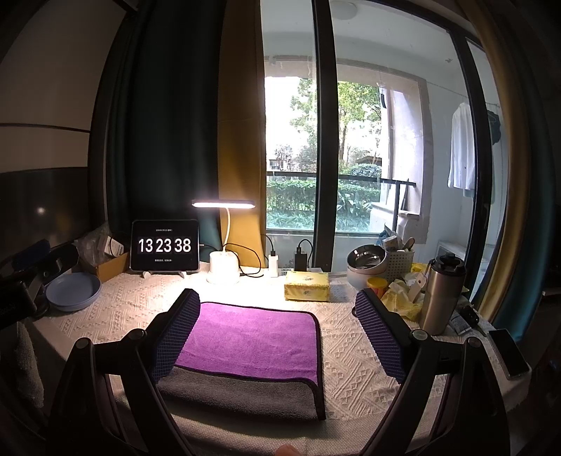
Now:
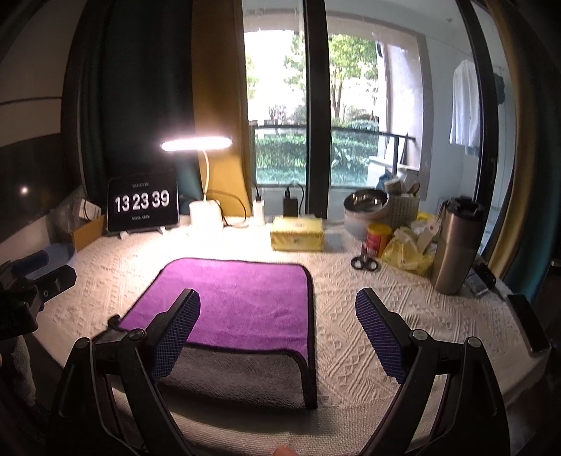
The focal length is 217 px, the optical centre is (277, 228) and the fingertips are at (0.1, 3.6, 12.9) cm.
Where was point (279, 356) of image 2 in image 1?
[296, 383]
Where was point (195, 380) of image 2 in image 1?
[233, 401]
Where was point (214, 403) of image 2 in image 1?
[248, 417]
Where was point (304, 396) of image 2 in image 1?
[316, 410]
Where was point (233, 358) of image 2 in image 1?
[260, 385]
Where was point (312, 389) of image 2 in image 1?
[321, 406]
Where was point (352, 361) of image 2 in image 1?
[351, 387]
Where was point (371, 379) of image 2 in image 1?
[366, 400]
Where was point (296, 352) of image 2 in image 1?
[309, 380]
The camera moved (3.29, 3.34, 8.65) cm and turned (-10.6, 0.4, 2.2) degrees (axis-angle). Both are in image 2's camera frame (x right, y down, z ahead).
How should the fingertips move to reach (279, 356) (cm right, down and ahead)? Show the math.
Match in image 1: (296, 383)
Lens distortion: too large to triangulate
Estimated depth: about 22.6 cm
Right of the camera: about 0.2 cm
Down from the camera: about 15.3 cm
Offset = (right, down, depth) - fingertips = (0.2, 15.3, 22.6) - (0.1, 3.6, 12.9) = (0.1, 11.7, 9.7) cm
Between the fingers? no
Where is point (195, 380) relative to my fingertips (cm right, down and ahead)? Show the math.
Match in image 1: (233, 401)
Lens distortion: too large to triangulate
Estimated depth: about 18.1 cm
Right of the camera: about -9.0 cm
Down from the camera: about 16.6 cm
Offset = (right, down, depth) - fingertips = (-9.0, 16.6, 18.1) - (0.1, 3.6, 12.9) = (-9.1, 13.0, 5.2) cm
Between the fingers? no
